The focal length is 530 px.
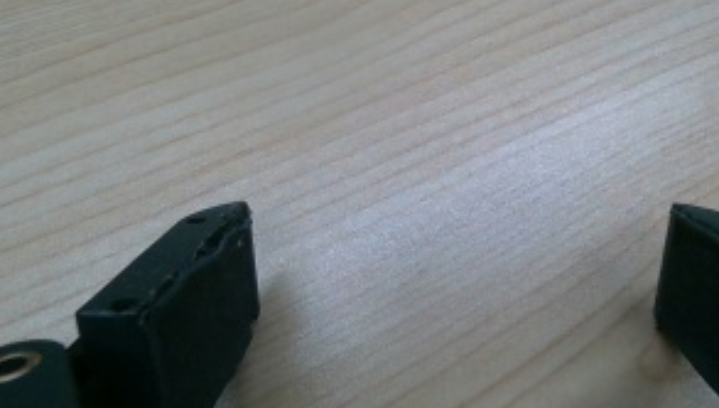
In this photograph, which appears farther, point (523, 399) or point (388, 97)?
point (388, 97)

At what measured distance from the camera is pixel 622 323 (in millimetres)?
98

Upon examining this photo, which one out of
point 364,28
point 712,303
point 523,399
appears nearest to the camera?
point 712,303

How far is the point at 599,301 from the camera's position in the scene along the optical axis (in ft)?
0.328

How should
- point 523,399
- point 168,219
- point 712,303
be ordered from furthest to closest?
point 168,219, point 523,399, point 712,303

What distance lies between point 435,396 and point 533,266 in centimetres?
3.2

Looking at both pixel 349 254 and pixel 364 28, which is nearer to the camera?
pixel 349 254

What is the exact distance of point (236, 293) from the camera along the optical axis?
0.085 m

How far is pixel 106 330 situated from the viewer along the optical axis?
64 millimetres

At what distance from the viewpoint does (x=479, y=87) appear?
0.416ft

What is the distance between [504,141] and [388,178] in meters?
0.028

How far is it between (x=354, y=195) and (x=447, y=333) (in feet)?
0.115

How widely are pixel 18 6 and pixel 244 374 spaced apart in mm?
121

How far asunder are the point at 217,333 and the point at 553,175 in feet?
0.250

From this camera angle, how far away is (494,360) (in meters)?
0.096

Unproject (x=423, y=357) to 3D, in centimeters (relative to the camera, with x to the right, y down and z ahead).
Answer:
(1.2, 2.8, 9.8)

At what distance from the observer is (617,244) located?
0.105m

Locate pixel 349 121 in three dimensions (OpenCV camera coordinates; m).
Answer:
(-0.002, -0.019, 0.125)

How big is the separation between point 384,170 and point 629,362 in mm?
62

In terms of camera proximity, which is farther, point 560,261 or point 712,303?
point 560,261

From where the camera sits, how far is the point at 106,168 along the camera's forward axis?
4.84 inches

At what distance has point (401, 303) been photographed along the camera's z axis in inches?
4.06

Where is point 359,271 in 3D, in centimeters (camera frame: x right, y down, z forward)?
(0.0, 1.3, 10.7)
